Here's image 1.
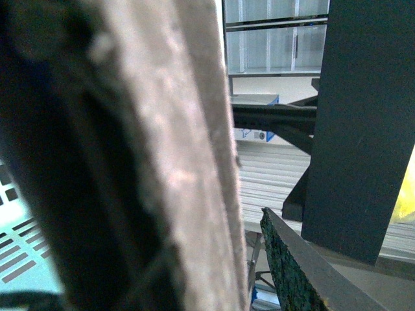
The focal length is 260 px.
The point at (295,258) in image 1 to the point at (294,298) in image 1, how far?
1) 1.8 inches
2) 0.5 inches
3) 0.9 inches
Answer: 2) 0.5 inches
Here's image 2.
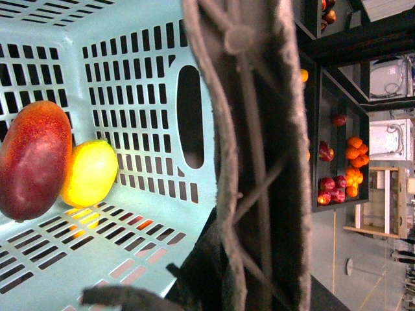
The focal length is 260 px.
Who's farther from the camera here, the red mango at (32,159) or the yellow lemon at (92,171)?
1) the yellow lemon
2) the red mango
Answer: 1) the yellow lemon
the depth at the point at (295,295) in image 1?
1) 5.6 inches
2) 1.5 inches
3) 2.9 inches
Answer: 3) 2.9 inches
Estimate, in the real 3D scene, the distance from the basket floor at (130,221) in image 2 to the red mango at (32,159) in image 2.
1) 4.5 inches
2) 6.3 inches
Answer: 1) 4.5 inches
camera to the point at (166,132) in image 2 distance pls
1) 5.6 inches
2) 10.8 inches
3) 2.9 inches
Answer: 2) 10.8 inches
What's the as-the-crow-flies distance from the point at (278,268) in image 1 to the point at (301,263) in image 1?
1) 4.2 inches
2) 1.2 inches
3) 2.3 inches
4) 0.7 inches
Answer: 4) 0.7 inches
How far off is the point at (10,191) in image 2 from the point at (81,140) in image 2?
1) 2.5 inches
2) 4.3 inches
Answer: 2) 4.3 inches
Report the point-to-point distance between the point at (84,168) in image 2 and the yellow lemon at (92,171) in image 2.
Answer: 0.3 inches
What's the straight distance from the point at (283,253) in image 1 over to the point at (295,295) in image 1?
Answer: 0.5 inches
